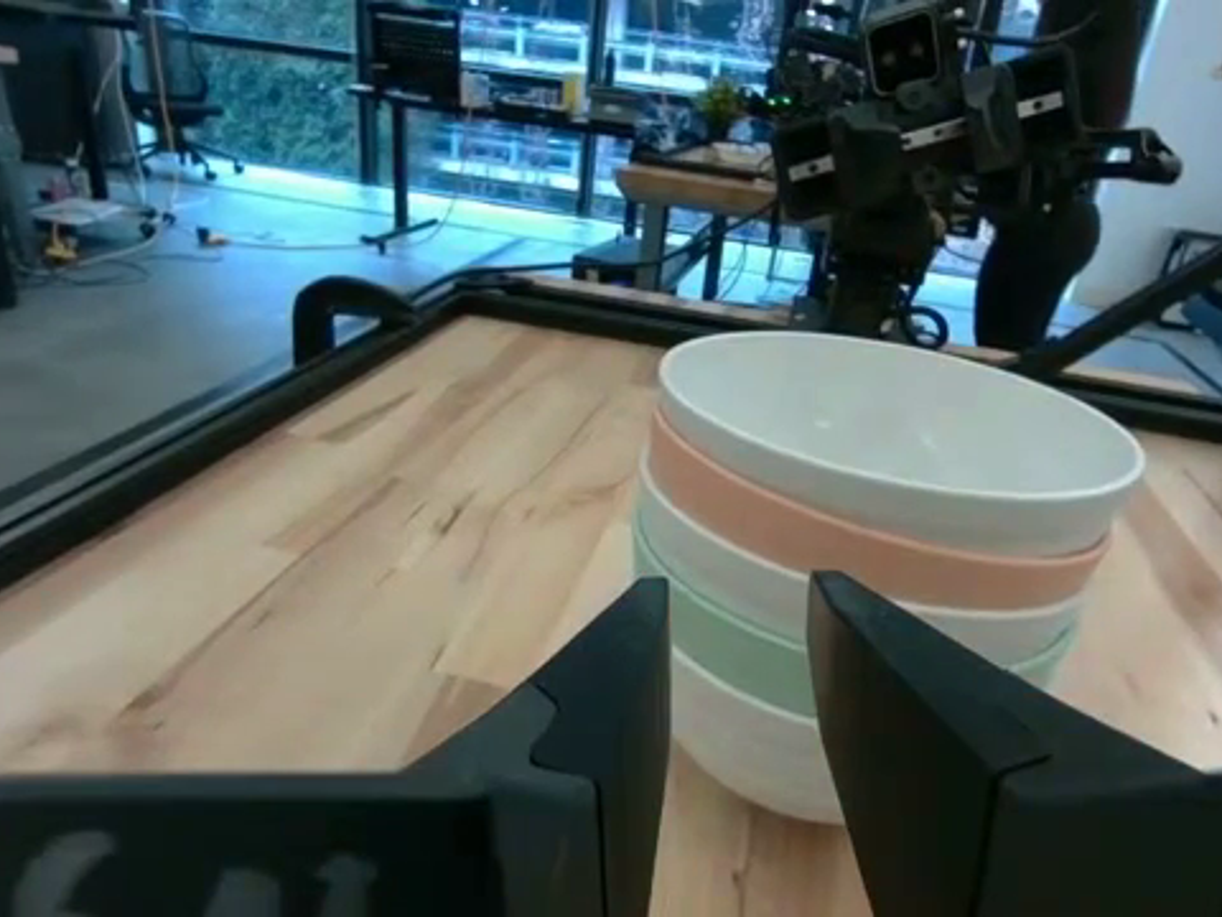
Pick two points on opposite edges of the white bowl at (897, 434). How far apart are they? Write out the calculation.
True size ≈ 13.7 cm
Edge pixels: (661, 373), (1123, 499)
Size in pixels = √((1123 − 661)² + (499 − 373)²) = 479 px
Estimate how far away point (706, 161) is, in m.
2.148
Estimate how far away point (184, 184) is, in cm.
442.1
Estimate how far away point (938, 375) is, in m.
0.315
